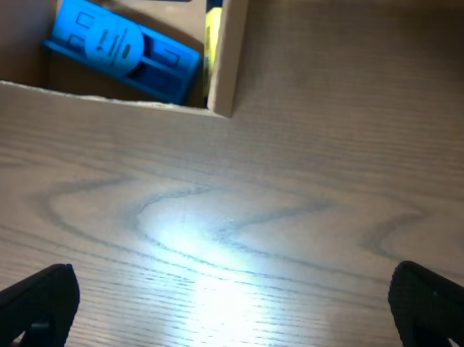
Query: Would a gripper starting at the right edge of the image have less or more risk of hitting the blue case at (154,63) than one at the left edge?
Result: Less.
Query: Should someone behind the camera, looking the same way, grab the blue case at (154,63) with their left or right hand if they want to reach across their body?
Result: Right.
